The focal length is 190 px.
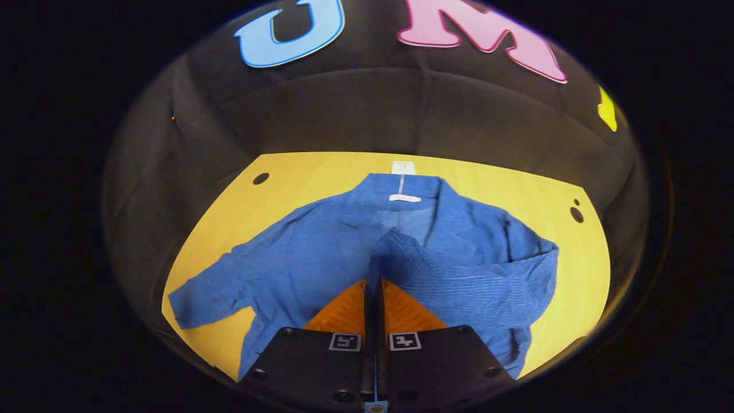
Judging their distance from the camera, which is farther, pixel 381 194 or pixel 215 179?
pixel 215 179

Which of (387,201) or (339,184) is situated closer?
(387,201)

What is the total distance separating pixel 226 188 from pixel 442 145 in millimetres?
640

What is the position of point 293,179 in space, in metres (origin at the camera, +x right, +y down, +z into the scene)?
(-0.185, -0.091, 0.414)

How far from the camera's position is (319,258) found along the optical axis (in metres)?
0.257

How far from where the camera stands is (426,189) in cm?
32.9

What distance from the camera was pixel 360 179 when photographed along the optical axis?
1.275 ft

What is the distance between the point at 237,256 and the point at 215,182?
0.442m

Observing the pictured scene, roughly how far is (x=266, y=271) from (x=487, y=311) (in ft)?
1.017

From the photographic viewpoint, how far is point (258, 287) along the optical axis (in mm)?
222

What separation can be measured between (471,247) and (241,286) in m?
0.368

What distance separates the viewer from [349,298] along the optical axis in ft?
0.357

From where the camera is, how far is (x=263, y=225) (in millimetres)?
321

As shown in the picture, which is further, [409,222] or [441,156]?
[441,156]

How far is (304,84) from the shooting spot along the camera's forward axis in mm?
302

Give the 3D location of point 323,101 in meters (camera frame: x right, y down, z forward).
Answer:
(-0.109, -0.297, 0.345)

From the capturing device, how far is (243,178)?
0.465 metres

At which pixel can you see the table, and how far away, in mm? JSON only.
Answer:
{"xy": [321, 166], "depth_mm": 440}
